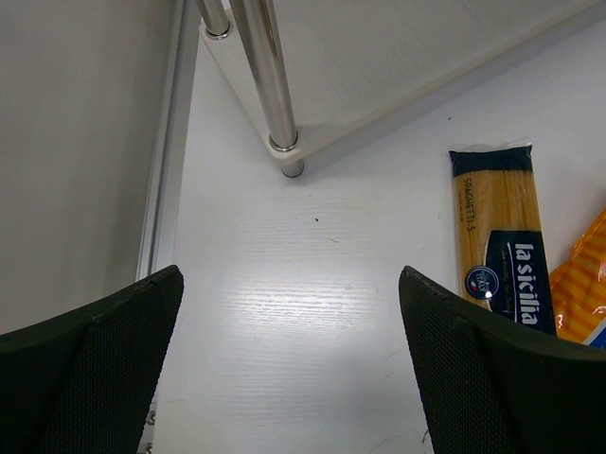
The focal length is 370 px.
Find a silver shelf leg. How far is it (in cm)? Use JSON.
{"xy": [256, 14], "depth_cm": 21.1}
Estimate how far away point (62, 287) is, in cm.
36.8
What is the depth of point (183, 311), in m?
0.384
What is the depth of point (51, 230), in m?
0.353
